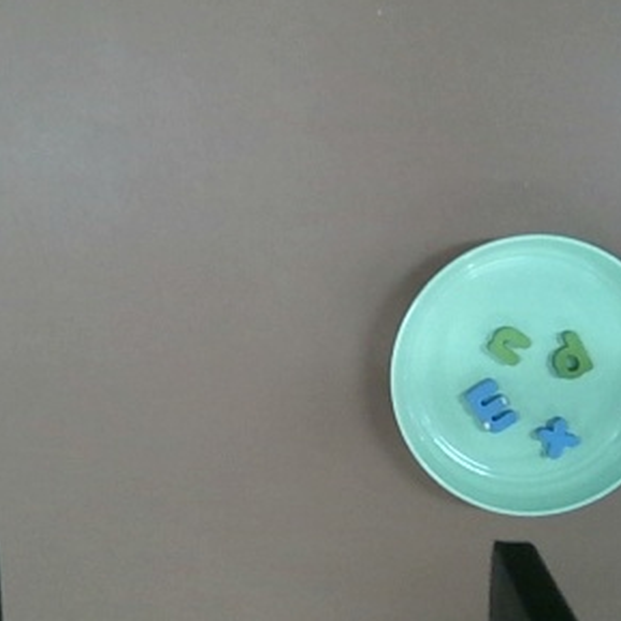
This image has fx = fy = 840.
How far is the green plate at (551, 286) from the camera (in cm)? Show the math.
Actual size ~ 19.9 cm
Edges: (533, 235), (533, 514)
Size in the image = 514 - 235 = 279 px
Depth = focal length * actual size / size in the image = 840 * 19.9 / 279 = 59.9 cm
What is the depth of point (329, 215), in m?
0.598
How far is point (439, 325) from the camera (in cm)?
59.7
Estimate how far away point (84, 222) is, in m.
0.600
